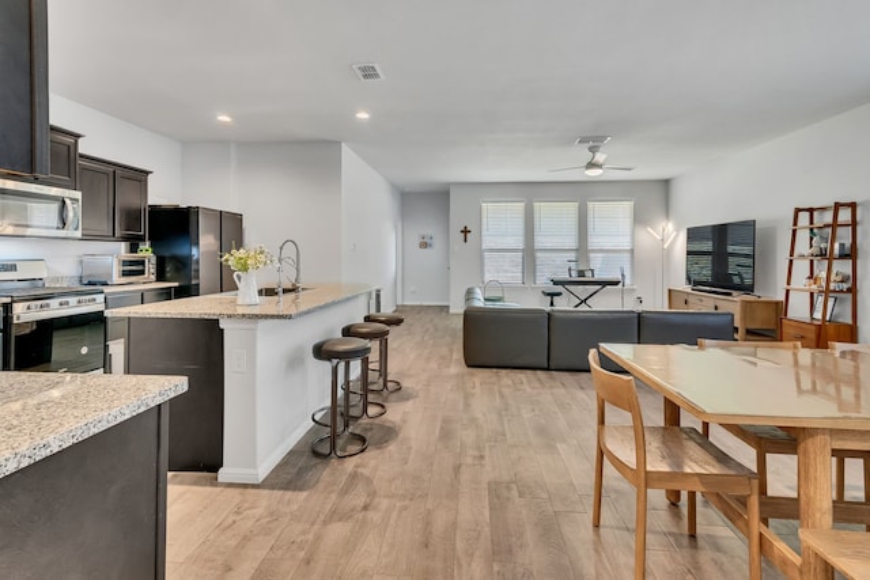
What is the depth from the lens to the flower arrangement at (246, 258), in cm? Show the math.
Opposite edges: (220, 260), (273, 257)
Physical span parallel to the image plane: about 33.0 cm
Span in the image = sqrt((273 - 220)^2 + (260 - 257)^2) = 53 px
Focal length: about 450 px
Depth = focal length * physical span / span in the image = 450 * 33.0 / 53 = 280.2 cm
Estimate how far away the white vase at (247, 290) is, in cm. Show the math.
Opposite edges: (246, 271), (246, 305)
Physical span parallel to the image plane: about 21.3 cm
Span in the image = 305 - 271 = 34 px
Depth = focal length * physical span / span in the image = 450 * 21.3 / 34 = 281.9 cm
